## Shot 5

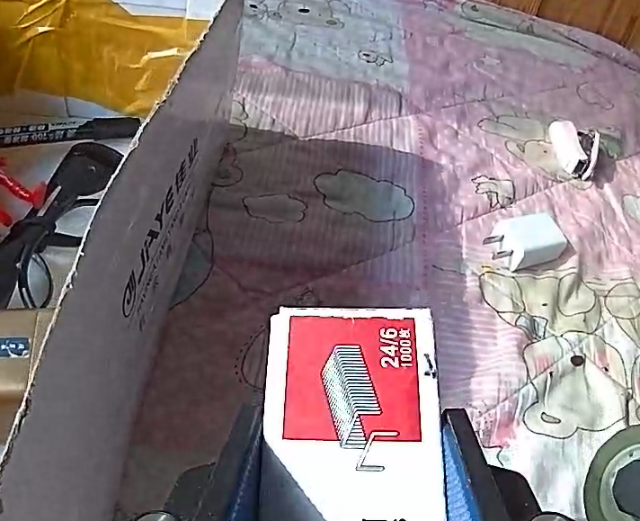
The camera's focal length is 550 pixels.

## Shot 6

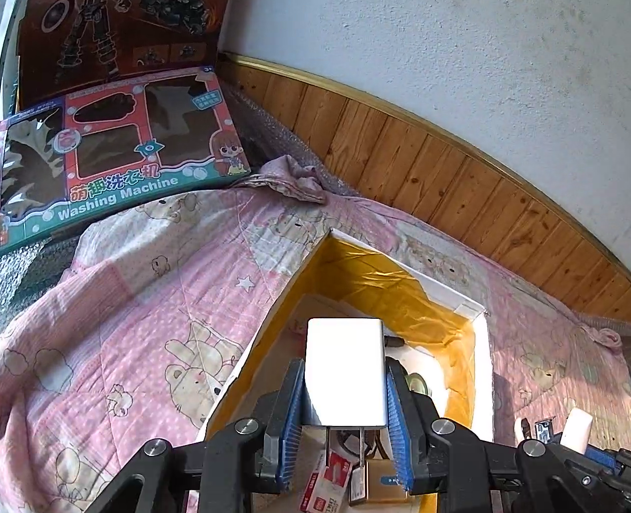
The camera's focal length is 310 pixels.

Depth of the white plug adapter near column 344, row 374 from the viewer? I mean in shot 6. roughly 4.1in
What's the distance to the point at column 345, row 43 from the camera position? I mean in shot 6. roughly 20.7in
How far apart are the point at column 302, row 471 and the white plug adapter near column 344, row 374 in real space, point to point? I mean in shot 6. roughly 8.9in
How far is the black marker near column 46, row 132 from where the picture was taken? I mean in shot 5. roughly 13.2in
